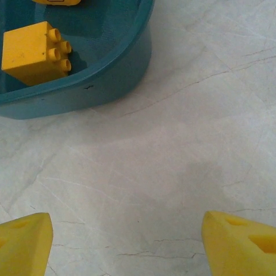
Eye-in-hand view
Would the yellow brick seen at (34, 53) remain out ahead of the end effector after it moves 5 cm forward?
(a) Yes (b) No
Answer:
a
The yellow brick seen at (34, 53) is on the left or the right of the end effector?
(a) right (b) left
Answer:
b
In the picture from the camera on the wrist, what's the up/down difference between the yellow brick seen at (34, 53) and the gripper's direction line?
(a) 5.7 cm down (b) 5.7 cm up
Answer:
b
